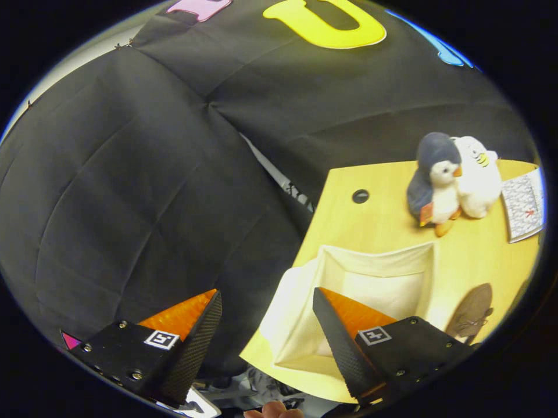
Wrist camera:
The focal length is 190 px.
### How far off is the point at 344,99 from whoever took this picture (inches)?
18.9

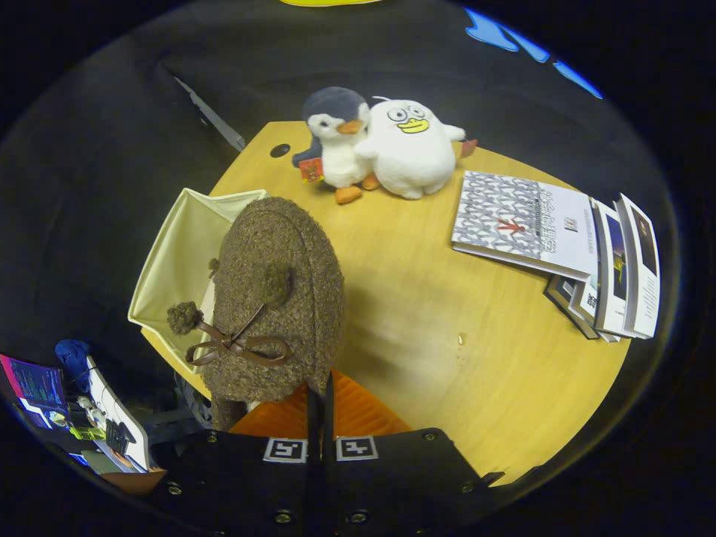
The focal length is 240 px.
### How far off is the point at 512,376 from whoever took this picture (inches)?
11.8

